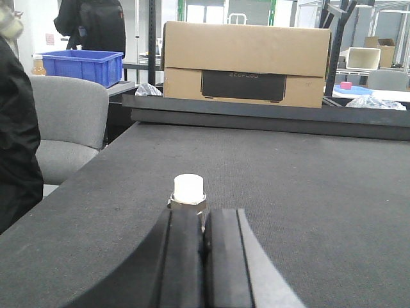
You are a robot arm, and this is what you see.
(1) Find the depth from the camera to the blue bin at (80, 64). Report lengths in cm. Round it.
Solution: Close to 130 cm.
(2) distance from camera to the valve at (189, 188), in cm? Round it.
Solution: The valve at (189, 188) sits about 39 cm away.
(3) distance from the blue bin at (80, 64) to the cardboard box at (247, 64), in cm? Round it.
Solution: About 76 cm.
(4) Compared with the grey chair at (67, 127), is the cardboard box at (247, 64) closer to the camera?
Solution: yes
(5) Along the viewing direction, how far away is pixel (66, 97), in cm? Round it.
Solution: It's 101 cm away.
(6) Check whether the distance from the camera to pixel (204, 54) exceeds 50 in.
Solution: no
